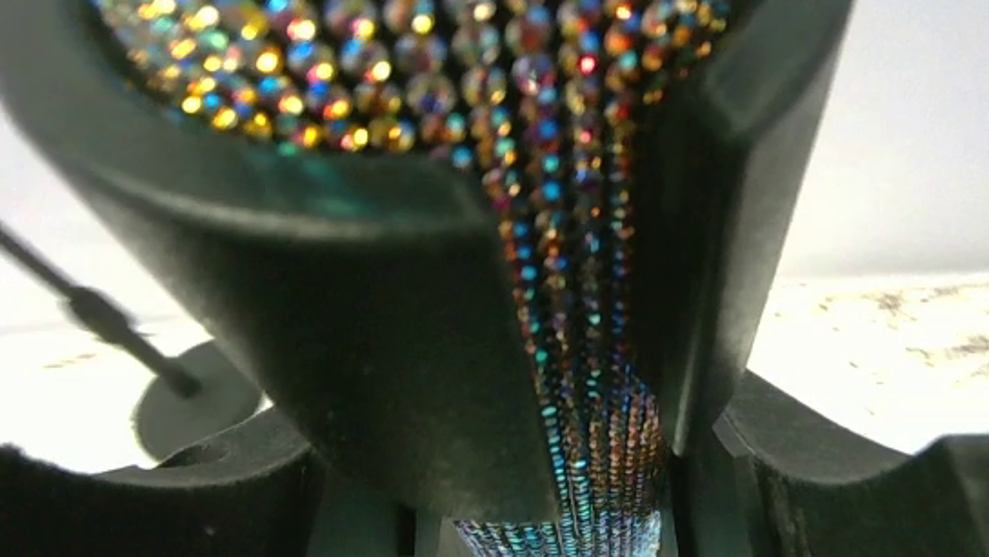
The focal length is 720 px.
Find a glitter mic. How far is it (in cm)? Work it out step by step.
Location: (389, 57)
Opposite edges: (102, 214), (788, 214)
Size in pixels = 788 - 102 = 686 px
True size ≈ 4.9 cm
Depth = focal length × true size / size in pixels = 720 × 4.9 / 686 = 5.1 cm
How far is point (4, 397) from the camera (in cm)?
62.6
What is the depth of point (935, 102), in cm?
41.3
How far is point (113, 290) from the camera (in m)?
0.620
